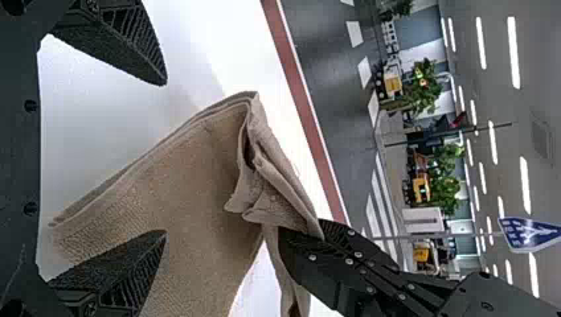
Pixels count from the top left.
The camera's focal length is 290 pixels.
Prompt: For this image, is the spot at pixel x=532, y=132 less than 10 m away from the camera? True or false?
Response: True.

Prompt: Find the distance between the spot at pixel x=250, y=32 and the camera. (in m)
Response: 0.464 m, roughly.

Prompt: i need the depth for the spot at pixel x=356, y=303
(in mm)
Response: I'd estimate 176 mm.

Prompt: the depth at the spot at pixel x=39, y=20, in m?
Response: I'd say 0.106 m.

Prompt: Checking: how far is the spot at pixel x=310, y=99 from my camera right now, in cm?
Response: Around 315.3 cm.

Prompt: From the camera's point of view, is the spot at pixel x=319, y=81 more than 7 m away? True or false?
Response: False.

